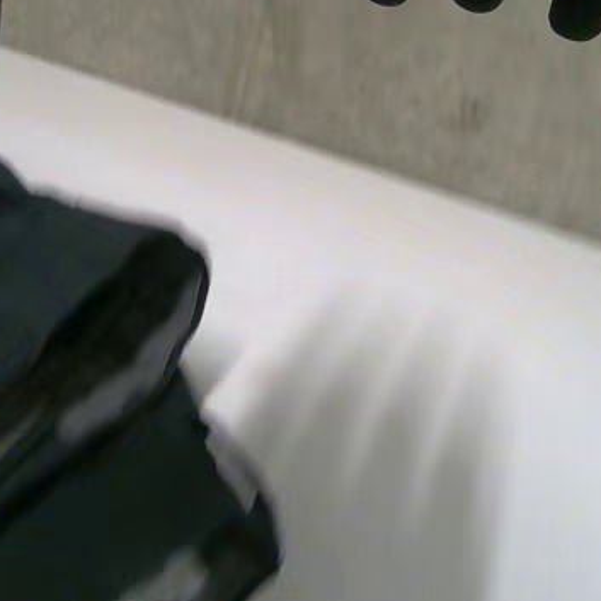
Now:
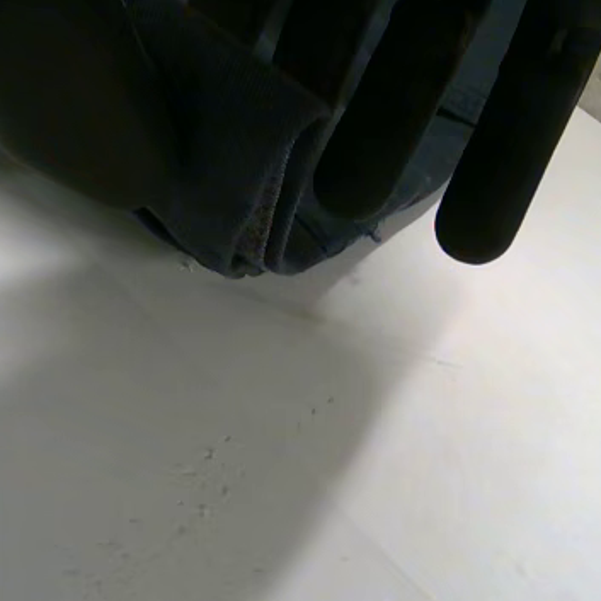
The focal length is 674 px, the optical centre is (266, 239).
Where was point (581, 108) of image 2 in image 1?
[472, 201]
